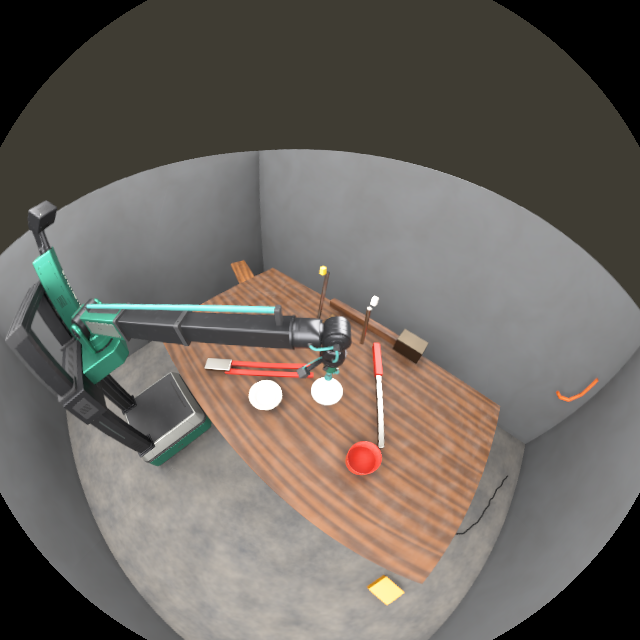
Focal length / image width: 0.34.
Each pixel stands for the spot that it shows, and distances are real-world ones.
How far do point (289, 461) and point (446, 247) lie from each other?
130.8 centimetres

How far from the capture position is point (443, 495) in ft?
1.446

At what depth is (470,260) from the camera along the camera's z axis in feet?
3.378

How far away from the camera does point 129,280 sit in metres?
1.313

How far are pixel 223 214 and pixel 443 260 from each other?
73.31 inches

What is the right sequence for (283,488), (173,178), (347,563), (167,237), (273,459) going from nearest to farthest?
(283,488) → (273,459) → (347,563) → (173,178) → (167,237)

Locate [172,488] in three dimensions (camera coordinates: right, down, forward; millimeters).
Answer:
(-952, 1088, 884)

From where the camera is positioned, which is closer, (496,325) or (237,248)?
(496,325)

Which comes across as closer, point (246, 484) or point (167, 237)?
point (246, 484)

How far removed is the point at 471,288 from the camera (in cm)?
110.2

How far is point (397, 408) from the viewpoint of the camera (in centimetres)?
67.7

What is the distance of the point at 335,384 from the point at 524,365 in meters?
1.358

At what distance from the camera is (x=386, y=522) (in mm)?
399

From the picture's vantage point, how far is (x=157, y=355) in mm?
1630

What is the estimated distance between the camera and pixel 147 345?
1.692 metres

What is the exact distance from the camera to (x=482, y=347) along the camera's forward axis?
1.204 meters

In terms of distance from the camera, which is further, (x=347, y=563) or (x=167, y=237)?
(x=167, y=237)

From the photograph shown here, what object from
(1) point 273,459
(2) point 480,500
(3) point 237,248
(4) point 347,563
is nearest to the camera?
(1) point 273,459

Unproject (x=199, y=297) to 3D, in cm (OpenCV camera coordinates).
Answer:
(-123.7, -23.1, 200.9)

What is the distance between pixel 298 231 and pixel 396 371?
5.016 feet

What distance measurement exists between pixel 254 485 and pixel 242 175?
2.458 meters

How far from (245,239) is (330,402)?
1.987 meters

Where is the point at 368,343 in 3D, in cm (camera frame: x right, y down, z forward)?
(20.1, 9.7, 88.8)
